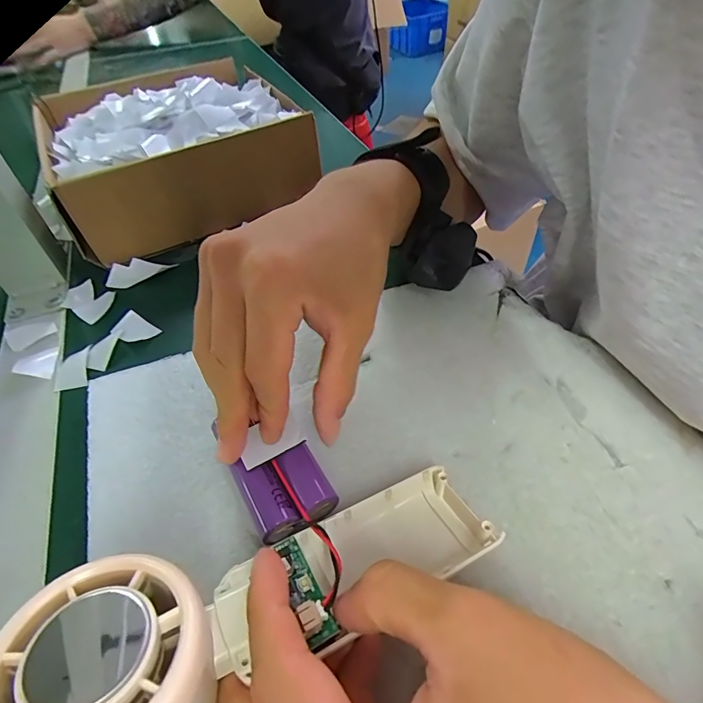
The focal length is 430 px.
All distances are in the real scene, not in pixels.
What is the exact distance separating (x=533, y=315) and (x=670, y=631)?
0.547 feet

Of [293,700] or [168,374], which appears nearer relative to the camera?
[293,700]

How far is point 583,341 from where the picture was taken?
248 mm

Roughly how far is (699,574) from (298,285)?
194 millimetres

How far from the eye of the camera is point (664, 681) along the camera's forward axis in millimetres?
149

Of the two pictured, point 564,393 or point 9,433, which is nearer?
point 564,393

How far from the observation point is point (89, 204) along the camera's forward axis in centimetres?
30.2

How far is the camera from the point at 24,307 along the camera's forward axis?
12.35 inches

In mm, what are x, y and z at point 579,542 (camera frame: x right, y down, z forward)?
(95, 80, 179)

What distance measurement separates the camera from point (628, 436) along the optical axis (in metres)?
0.207

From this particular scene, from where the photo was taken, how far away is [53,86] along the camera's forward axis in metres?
0.879

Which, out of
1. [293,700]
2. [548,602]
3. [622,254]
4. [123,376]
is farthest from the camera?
[123,376]

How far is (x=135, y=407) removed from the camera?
236 mm

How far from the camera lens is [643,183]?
0.599ft

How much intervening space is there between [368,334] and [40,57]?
1.088 meters

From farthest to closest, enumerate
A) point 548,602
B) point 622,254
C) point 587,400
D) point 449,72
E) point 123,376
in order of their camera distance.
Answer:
point 449,72 → point 123,376 → point 587,400 → point 622,254 → point 548,602

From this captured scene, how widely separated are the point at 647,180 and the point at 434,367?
0.130m

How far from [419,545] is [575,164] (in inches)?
8.10

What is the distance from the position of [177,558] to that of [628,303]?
0.762 feet

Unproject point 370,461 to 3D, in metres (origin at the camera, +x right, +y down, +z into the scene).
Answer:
(0.009, 0.054, 0.210)

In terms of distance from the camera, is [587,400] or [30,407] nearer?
[587,400]

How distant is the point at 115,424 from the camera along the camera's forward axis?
0.230 meters

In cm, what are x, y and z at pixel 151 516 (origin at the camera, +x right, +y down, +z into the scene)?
(-9.1, 7.5, 19.5)
